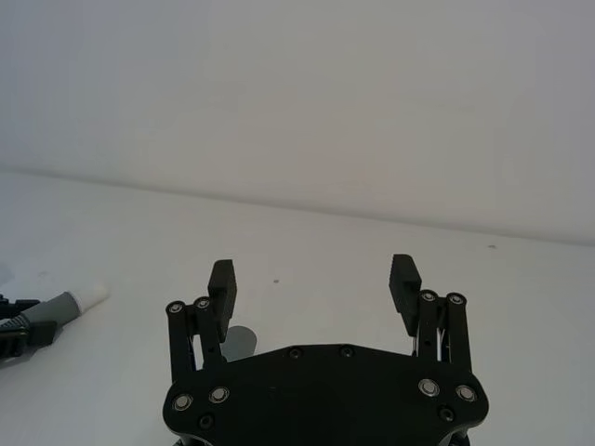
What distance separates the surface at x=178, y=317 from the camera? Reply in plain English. From the lens, the surface at x=178, y=317 is about 14.5 cm away.
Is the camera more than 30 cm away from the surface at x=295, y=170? yes
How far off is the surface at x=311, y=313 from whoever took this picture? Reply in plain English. The depth at the surface at x=311, y=313 is 36.0 cm.
